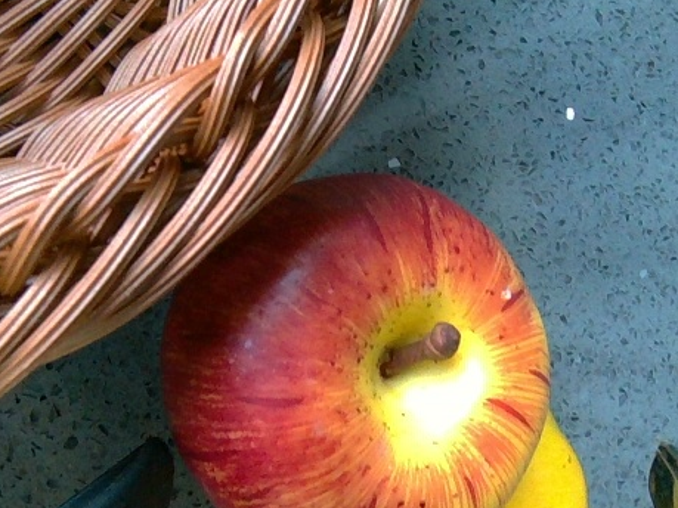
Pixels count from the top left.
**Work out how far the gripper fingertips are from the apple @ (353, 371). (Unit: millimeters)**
22 mm

